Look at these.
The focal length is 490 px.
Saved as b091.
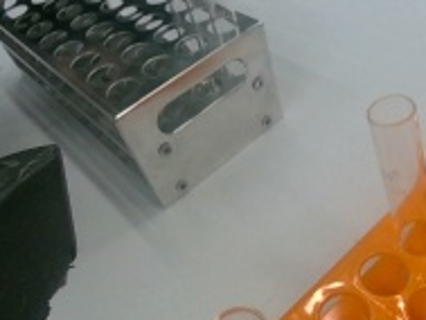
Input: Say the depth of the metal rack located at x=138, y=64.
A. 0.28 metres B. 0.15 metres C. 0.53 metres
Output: A.
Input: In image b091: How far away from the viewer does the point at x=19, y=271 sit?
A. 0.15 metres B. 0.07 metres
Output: B.
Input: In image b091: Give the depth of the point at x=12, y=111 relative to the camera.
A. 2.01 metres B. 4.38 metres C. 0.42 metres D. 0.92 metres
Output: C.
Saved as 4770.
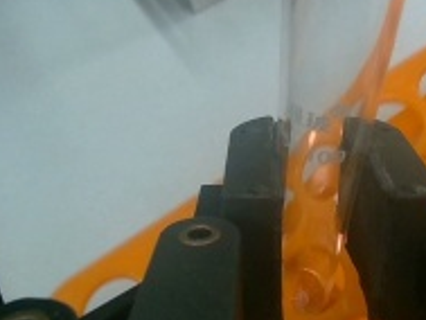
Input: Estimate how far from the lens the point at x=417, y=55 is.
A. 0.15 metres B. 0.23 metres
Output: A.
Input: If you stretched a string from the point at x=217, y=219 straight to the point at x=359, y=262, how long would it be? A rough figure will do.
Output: 0.03 metres.
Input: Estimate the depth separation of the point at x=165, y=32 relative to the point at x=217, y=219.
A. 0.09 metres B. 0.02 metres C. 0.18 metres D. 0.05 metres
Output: C.
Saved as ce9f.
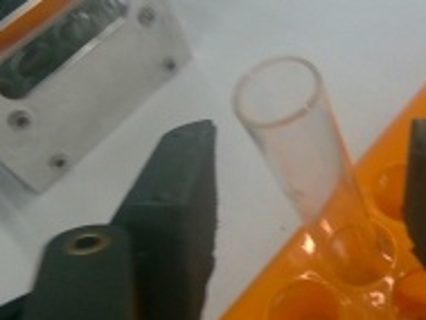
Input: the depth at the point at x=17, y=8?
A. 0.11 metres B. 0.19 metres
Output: B.
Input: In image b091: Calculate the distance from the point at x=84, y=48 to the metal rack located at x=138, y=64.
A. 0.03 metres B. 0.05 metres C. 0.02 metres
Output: B.
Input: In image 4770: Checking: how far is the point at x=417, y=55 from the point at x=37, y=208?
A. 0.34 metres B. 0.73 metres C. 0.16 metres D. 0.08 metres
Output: C.
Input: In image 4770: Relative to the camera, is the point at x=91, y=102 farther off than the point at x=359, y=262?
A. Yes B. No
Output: A.
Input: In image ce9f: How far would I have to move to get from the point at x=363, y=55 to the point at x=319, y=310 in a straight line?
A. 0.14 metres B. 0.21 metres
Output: A.
